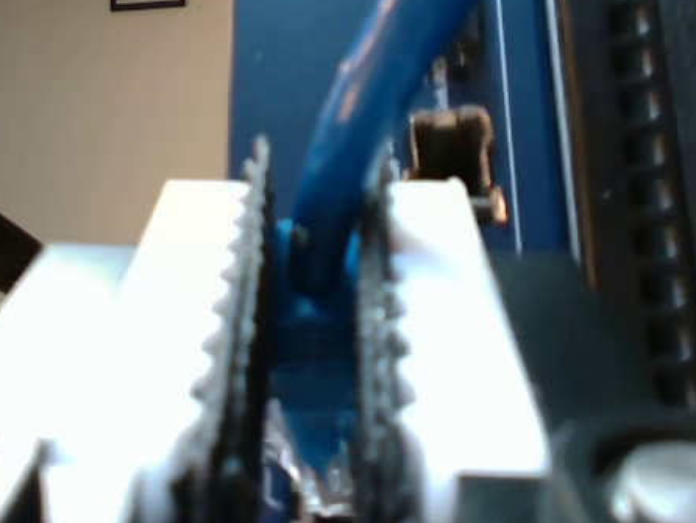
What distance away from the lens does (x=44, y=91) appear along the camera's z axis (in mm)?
4431

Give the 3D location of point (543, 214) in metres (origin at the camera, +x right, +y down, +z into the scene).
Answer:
(0.028, -0.007, 0.137)

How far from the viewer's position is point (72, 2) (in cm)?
473.5

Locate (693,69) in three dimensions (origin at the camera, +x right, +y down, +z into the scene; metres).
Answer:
(0.047, -0.026, 0.131)

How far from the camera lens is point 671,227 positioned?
0.125 metres

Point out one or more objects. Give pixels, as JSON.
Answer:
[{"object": "cable", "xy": [429, 16]}]

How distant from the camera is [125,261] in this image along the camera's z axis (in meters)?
0.092

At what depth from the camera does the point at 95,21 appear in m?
4.684

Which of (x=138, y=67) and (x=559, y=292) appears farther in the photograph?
(x=138, y=67)

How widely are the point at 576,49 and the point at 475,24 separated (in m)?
0.020

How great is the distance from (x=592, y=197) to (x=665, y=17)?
2.9 cm

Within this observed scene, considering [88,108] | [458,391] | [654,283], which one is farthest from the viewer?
[88,108]

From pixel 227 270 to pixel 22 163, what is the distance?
440.4cm

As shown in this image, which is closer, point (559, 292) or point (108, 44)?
point (559, 292)

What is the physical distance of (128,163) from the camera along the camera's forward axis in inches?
168.63

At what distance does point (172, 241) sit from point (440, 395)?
36 millimetres

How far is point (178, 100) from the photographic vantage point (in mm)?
4501

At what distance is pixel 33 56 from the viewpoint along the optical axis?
4.528m
